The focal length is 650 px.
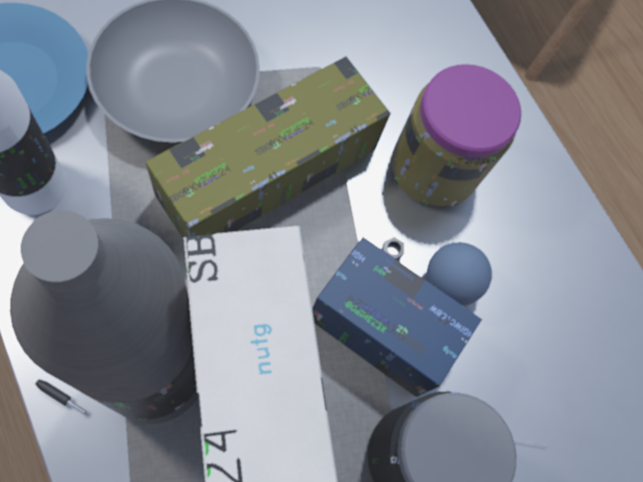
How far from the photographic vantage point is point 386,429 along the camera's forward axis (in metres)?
0.487

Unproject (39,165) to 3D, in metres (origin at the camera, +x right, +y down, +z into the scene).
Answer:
(-0.229, -0.062, 0.518)

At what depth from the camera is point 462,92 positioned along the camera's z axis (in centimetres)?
54.2

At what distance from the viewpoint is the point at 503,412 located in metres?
0.566

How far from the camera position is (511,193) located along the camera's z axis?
25.33 inches

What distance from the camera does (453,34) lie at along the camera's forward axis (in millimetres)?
702

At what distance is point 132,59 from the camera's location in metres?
0.635

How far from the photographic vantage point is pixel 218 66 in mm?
647

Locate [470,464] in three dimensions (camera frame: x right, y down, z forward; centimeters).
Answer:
(10.1, 15.1, 43.8)

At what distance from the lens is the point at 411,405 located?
18.34 inches

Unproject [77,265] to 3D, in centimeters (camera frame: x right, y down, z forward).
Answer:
(-9.5, 1.0, 25.0)

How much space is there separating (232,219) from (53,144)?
7.62 inches

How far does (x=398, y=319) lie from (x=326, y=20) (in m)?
0.348

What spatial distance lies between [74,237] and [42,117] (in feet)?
1.306

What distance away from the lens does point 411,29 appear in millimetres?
698
